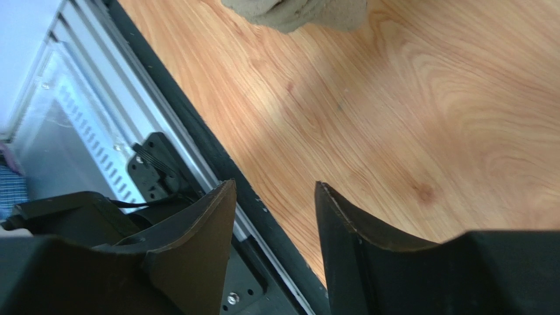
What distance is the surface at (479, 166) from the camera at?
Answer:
18.5 cm
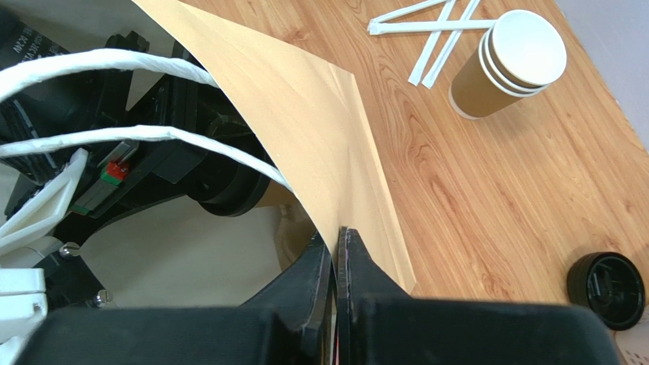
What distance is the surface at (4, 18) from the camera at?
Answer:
15.2 cm
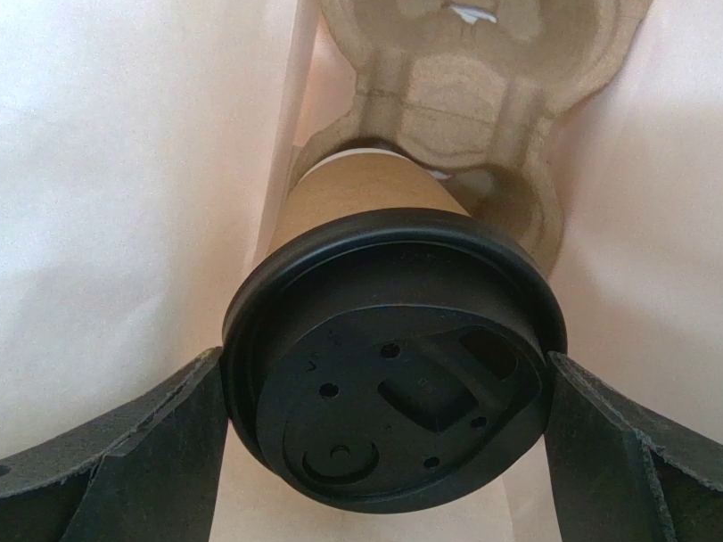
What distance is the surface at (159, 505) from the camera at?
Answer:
9.5 cm
